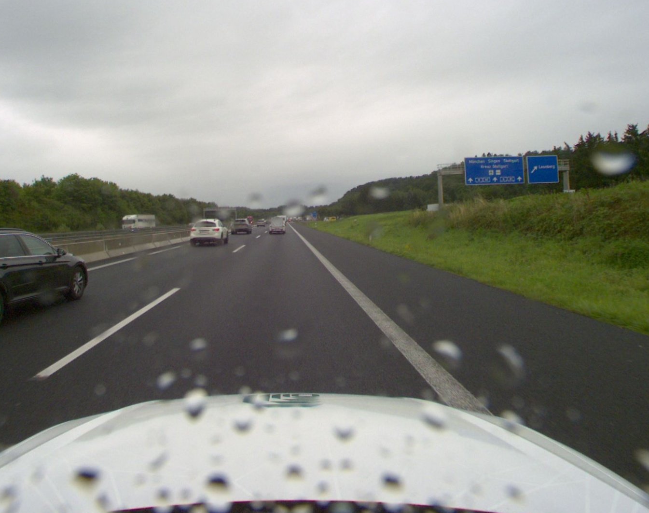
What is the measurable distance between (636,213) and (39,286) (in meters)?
15.0

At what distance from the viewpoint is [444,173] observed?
6980 centimetres

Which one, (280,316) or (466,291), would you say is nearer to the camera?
(280,316)

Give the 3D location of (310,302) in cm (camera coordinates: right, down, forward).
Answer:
(-30, 82, 879)

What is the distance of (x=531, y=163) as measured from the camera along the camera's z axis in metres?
71.5

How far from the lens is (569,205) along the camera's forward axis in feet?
58.9

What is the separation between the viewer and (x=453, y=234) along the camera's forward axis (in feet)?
83.7

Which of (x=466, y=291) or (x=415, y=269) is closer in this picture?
(x=466, y=291)

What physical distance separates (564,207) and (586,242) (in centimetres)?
379

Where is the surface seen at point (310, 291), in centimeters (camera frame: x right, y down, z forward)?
(-36, 71, 991)

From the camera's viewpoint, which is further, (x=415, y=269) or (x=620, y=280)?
(x=415, y=269)

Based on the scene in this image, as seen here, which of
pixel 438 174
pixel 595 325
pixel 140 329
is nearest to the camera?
pixel 140 329

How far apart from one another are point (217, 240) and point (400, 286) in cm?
1818

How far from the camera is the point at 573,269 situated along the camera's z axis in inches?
497

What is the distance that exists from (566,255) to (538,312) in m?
7.82

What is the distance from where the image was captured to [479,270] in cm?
1326

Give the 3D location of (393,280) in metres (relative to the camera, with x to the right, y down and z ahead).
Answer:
(1.63, 0.53, 11.80)

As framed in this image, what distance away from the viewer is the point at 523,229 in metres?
19.7

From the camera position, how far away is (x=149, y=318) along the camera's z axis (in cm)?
722

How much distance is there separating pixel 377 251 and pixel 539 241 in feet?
22.2

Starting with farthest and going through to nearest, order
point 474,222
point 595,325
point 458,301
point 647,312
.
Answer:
point 474,222, point 458,301, point 647,312, point 595,325

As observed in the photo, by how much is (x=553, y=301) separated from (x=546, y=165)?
70.2 metres

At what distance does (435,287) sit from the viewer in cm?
1066
